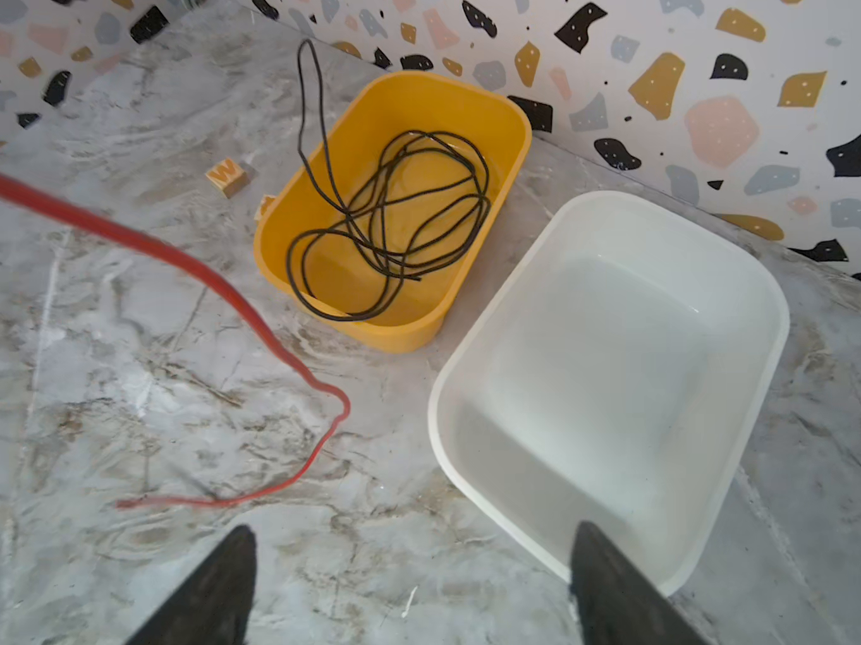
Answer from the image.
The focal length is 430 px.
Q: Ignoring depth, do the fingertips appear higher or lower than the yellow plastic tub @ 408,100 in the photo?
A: Lower
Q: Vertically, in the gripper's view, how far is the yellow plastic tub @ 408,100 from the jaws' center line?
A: Up: 6.5 centimetres
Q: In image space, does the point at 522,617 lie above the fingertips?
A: No
